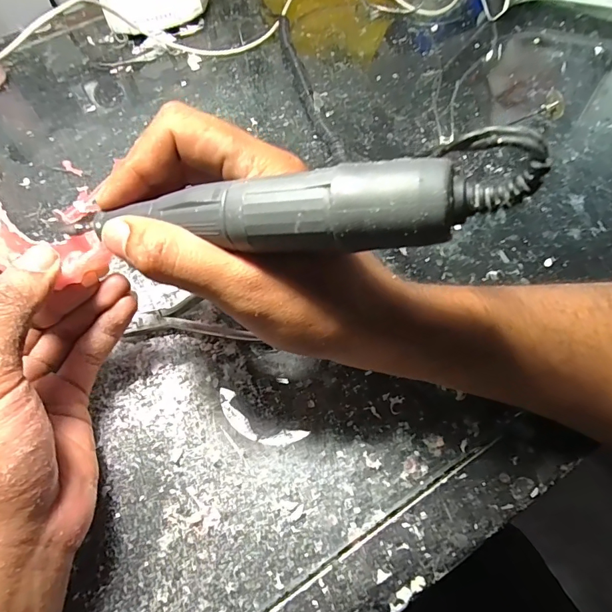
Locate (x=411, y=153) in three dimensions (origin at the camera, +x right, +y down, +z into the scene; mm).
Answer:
(84, -122, 336)

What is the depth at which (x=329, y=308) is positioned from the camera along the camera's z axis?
16.9 centimetres

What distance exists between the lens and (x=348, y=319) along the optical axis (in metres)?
0.173

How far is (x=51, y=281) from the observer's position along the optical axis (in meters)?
0.183

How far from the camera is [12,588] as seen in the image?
15.3 centimetres

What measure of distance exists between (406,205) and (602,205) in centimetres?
25.3

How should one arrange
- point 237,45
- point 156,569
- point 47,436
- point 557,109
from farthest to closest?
1. point 237,45
2. point 557,109
3. point 156,569
4. point 47,436

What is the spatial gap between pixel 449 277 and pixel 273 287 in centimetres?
15.8

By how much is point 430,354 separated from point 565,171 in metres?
0.222

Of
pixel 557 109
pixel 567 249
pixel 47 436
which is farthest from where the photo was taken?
pixel 557 109

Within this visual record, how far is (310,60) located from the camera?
0.404 metres

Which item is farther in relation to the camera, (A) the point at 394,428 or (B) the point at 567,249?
(B) the point at 567,249

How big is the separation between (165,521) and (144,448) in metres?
0.041

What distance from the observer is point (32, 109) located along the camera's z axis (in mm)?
395

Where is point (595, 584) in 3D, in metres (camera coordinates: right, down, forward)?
(0.566, 0.544, 0.824)

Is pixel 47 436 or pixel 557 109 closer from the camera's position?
pixel 47 436

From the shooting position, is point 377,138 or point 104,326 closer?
point 104,326

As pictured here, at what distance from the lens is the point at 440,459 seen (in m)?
0.223

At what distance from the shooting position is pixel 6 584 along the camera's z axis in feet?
0.497

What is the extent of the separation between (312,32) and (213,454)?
0.411 meters

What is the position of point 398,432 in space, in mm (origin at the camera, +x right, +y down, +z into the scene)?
(51, 69, 230)

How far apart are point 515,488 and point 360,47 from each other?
397 mm

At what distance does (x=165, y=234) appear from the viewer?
0.149 meters
